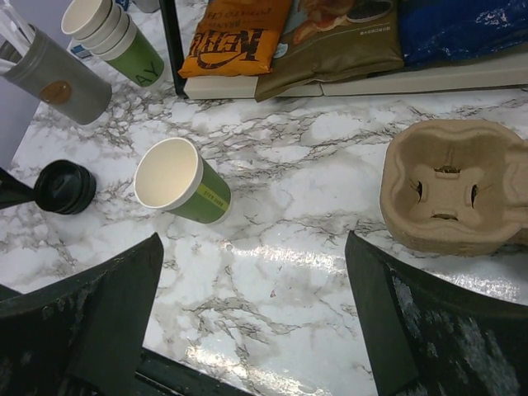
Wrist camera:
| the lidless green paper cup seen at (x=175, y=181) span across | 78 millimetres |
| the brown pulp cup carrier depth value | 291 millimetres |
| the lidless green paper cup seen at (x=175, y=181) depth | 372 millimetres |
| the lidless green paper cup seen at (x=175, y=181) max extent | 117 millimetres |
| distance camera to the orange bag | 466 millimetres |
